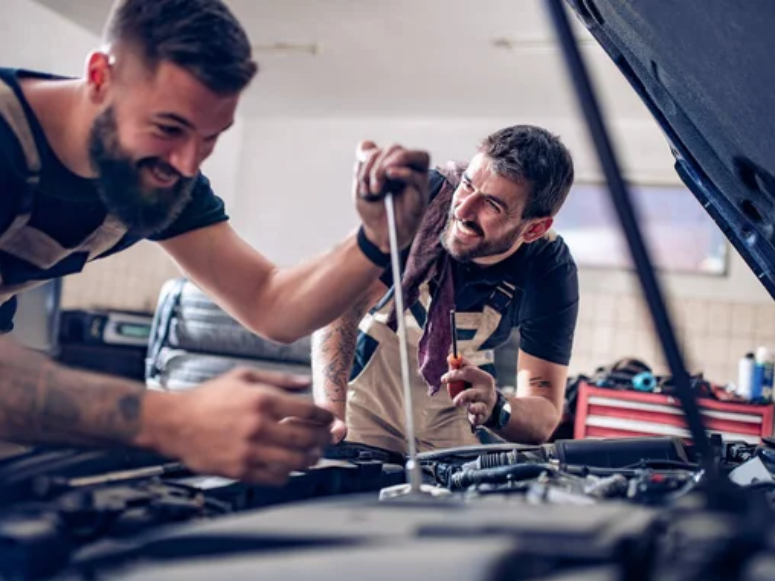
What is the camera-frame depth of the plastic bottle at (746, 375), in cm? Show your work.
Opposite edges: (747, 352), (744, 398)
Actual span across the line of sight ≈ 24.8 cm
Span in the image = √((747 − 744)² + (398 − 352)²) = 46 px
Focal length ≈ 760 px
Depth = focal length × actual span ÷ span in the image = 760 × 24.8 ÷ 46 = 409.7 cm
